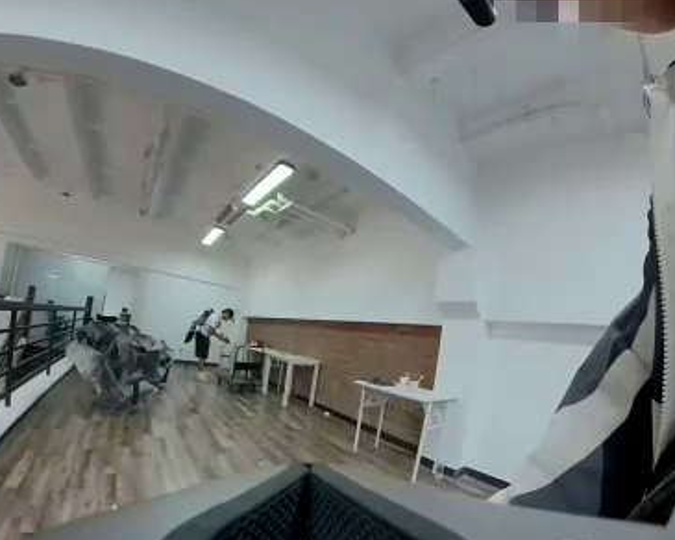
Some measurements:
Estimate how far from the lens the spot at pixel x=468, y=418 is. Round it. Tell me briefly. 2.2 m.
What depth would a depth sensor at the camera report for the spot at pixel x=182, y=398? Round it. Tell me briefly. 3.1 m from the camera.
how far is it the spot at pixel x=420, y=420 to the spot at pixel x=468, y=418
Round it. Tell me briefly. The distance is about 0.6 m.
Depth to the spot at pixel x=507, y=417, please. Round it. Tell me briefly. That's 2.1 m.
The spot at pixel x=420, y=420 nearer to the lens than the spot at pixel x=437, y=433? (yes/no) No
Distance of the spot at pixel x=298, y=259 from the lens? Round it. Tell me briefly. Looks like 5.3 m.
